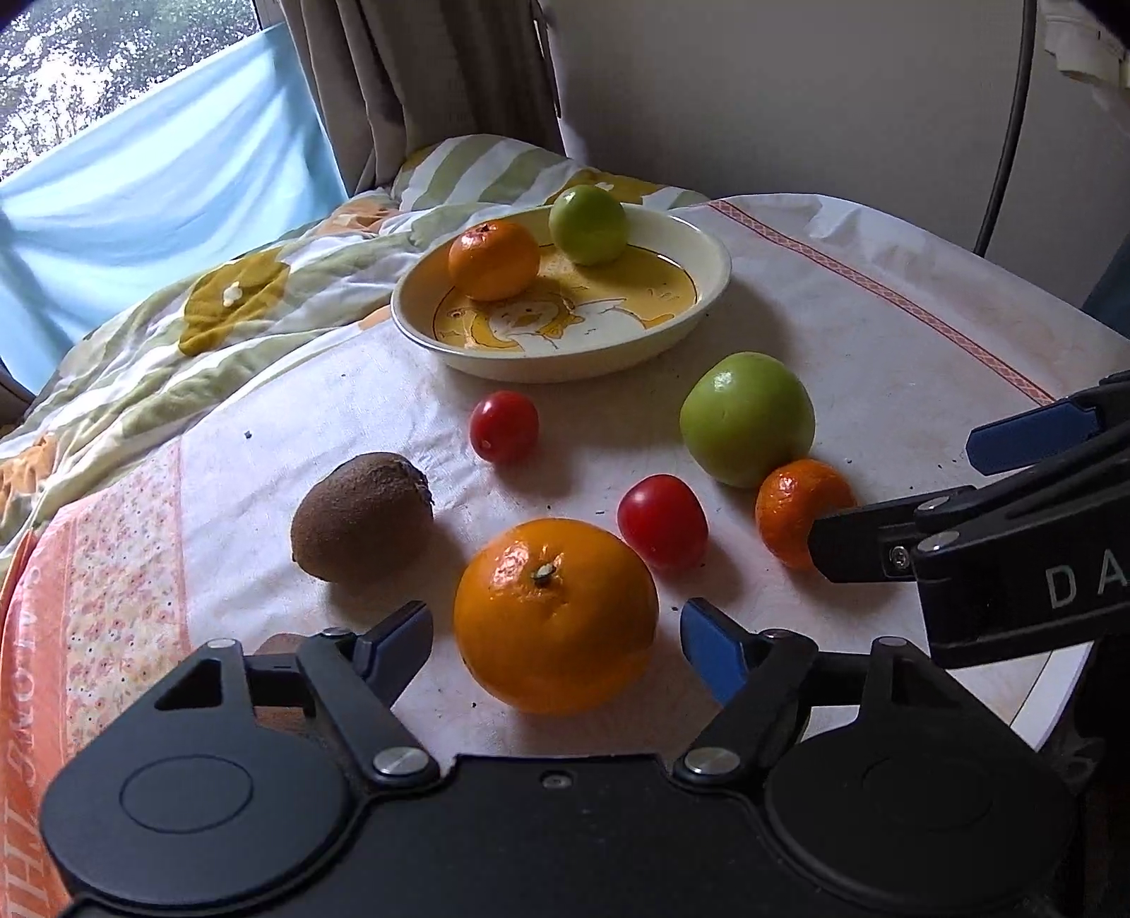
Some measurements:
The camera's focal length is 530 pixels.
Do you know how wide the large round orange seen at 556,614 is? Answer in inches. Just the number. 2.2
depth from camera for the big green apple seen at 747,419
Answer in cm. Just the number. 18.3
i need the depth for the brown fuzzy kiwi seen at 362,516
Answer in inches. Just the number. 7.3
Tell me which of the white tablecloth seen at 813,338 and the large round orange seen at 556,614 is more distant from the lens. white tablecloth
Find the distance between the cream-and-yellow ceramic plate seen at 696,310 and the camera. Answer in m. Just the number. 0.238
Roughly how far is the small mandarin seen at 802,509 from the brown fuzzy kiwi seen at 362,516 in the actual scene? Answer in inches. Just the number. 6.2
